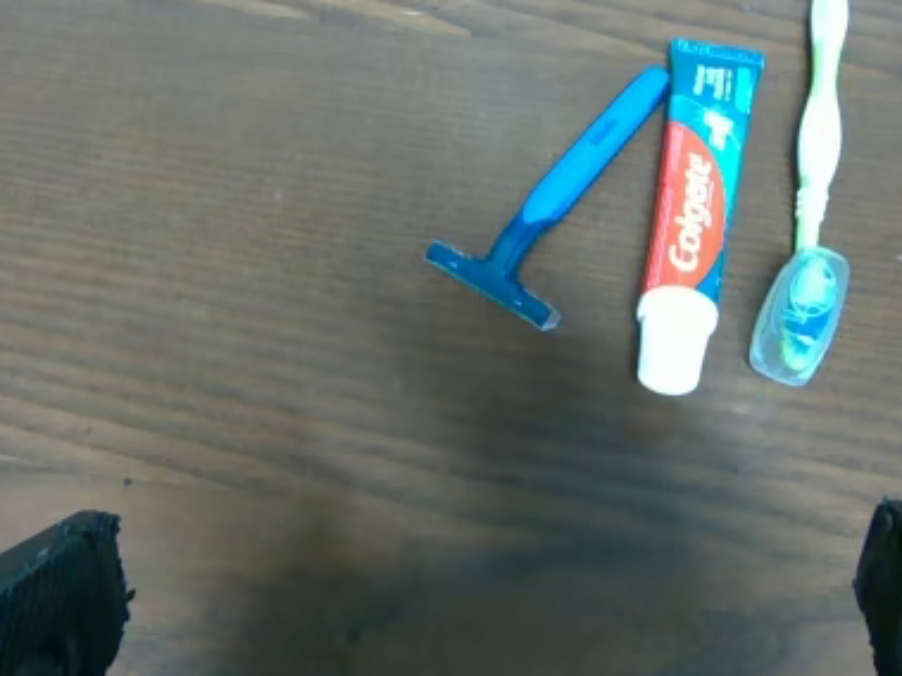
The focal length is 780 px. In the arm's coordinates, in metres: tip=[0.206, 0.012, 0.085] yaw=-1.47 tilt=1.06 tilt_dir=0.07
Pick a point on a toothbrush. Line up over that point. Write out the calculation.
Toothbrush: at (829, 8)
Where the gripper would land: (449, 663)
Offset right in the picture ≈ 0.142 m
Offset up in the picture ≈ 0.228 m
Picture right, in the arm's axes = (cos(yaw), sin(yaw)) = (cos(-1.47), sin(-1.47)) = (0.101, -0.995)
Picture up, in the arm's axes = (-sin(yaw), cos(yaw)) = (0.995, 0.101)
Move = offset right * picture right + offset up * picture up = 0.142 * (0.101, -0.995) + 0.228 * (0.995, 0.101) = (0.241, -0.118) m
Goal = tip + move = (0.206, 0.012) + (0.241, -0.118) = (0.447, -0.106) m
Length of the move = sqrt(0.241^2 + (-0.118)^2) = 0.268 m
Lined up before the move (within 0.02 m)? 0.268 >= 0.02, so no
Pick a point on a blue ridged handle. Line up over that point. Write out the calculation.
Blue ridged handle: at (569, 179)
Where the gripper would land: (449, 663)
Offset right in the picture ≈ 0.033 m
Offset up in the picture ≈ 0.132 m
Picture right, in the arm's axes = (cos(yaw), sin(yaw)) = (cos(-1.47), sin(-1.47)) = (0.101, -0.995)
Picture up, in the arm's axes = (-sin(yaw), cos(yaw)) = (0.995, 0.101)
Move = offset right * picture right + offset up * picture up = 0.033 * (0.101, -0.995) + 0.132 * (0.995, 0.101) = (0.135, -0.020) m
Goal = tip + move = (0.206, 0.012) + (0.135, -0.020) = (0.341, -0.008) m
Length of the move = sqrt(0.135^2 + (-0.020)^2) = 0.136 m
Lined up before the move (within 0.02 m)? 0.136 >= 0.02, so no
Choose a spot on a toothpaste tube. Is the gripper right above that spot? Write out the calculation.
Toothpaste tube: at (717, 72)
Where the gripper would land: (449, 663)
Offset right in the picture ≈ 0.089 m
Offset up in the picture ≈ 0.186 m
Picture right, in the arm's axes = (cos(yaw), sin(yaw)) = (cos(-1.47), sin(-1.47)) = (0.101, -0.995)
Picture up, in the arm's axes = (-sin(yaw), cos(yaw)) = (0.995, 0.101)
Move = offset right * picture right + offset up * picture up = 0.089 * (0.101, -0.995) + 0.186 * (0.995, 0.101) = (0.194, -0.070) m
Goal = tip + move = (0.206, 0.012) + (0.194, -0.070) = (0.400, -0.058) m
Length of the move = sqrt(0.194^2 + (-0.070)^2) = 0.206 m
Lined up (within 0.02 m)? 0.206 >= 0.02, so no
